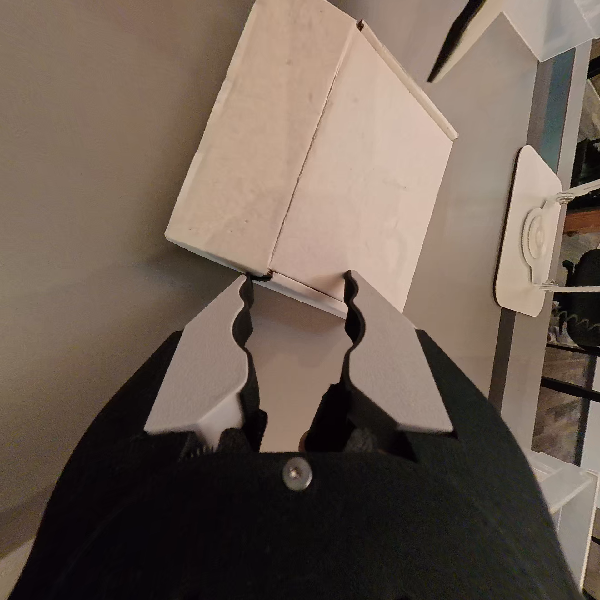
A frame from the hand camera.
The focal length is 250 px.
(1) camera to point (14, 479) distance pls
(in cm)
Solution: Approximately 12.6 cm.
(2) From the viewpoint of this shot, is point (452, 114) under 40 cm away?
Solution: Yes.
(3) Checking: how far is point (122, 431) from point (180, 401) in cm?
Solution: Approximately 1.3 cm.
